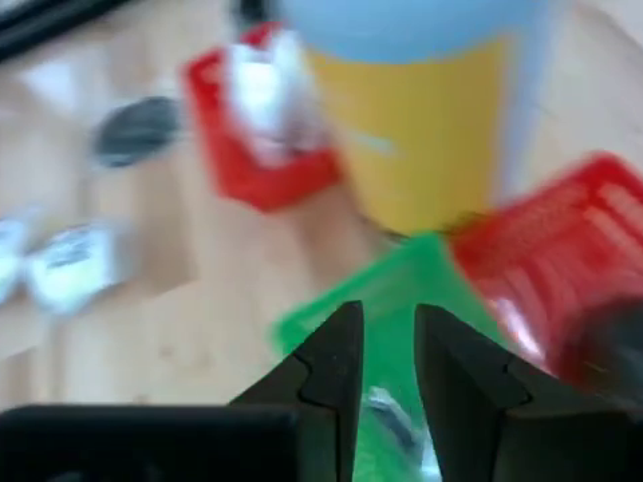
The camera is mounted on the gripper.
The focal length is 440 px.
Input: What is the direct line distance between the surface at 327,230 and the surface at 232,277 in m?
Output: around 0.08 m
Input: Quick sanity check: the surface at 563,396 more than 0.11 m out from the camera?
Output: nope
Input: How far is the surface at 535,399 from where the picture was taken in m?
Output: around 0.06 m
Input: Quick one: depth of the surface at 252,121 in m?
Output: around 0.34 m
Input: I'd like the distance from the camera to the surface at 168,47. Report lengths in m.
Output: around 0.49 m
Input: For the log: distance between the surface at 559,127 and the surface at 168,47 in m?
Output: around 0.41 m
Input: What's the depth to the surface at 327,230 in m?
Output: around 0.34 m
Input: What's the camera depth reading for the surface at 232,277 in m?
Output: around 0.34 m
